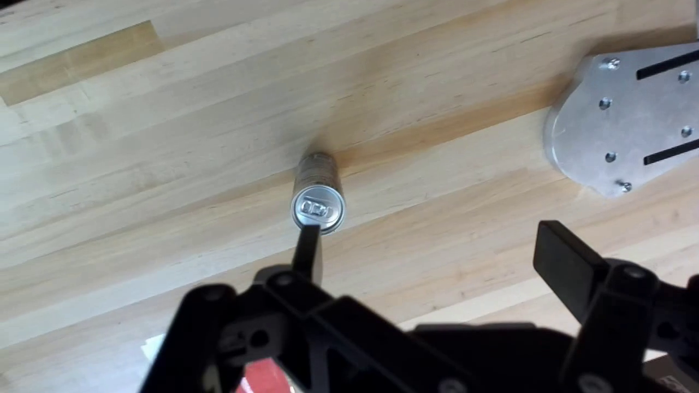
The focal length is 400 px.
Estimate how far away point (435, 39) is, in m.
0.462
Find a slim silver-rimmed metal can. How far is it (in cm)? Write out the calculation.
Pixel: (319, 208)
Edge pixels: (294, 189), (343, 197)
Size in pixels = √((343 − 294)² + (197 − 189)²) = 50 px
Real size ≈ 4.7 cm
Depth = focal length × real size / size in pixels = 400 × 4.7 / 50 = 37.6 cm
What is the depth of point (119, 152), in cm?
46.9
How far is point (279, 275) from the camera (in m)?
0.117
